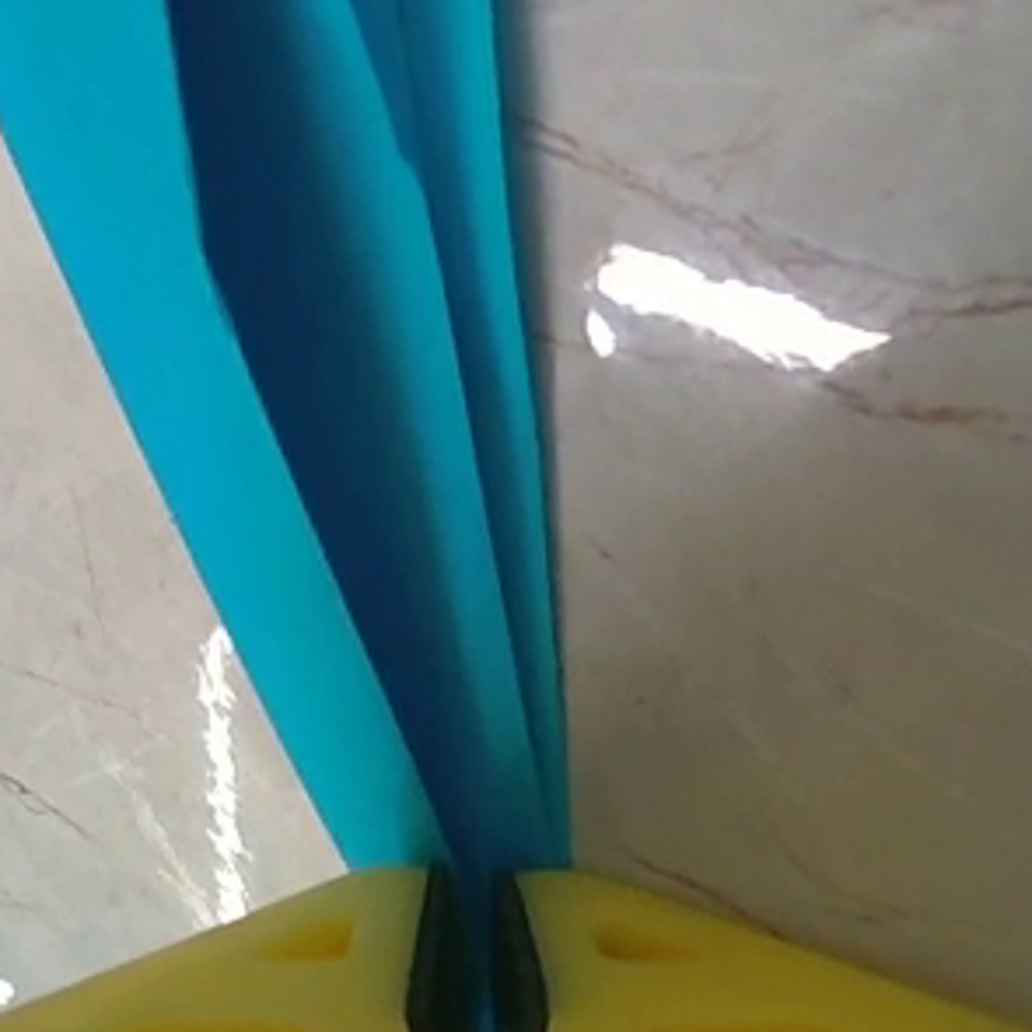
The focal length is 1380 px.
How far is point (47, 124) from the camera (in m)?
0.09
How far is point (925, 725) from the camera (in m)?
0.07
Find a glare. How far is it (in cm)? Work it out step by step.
Location: (778, 327)
Endpoints: (604, 263), (857, 356)
Apparent size = √((857 − 604)² + (356 − 263)²) = 270 px
Real size ≈ 1.3 cm
Distance = focal length × real size / apparent size = 1380 × 1.3 / 270 = 6.6 cm
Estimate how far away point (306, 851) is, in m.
0.11
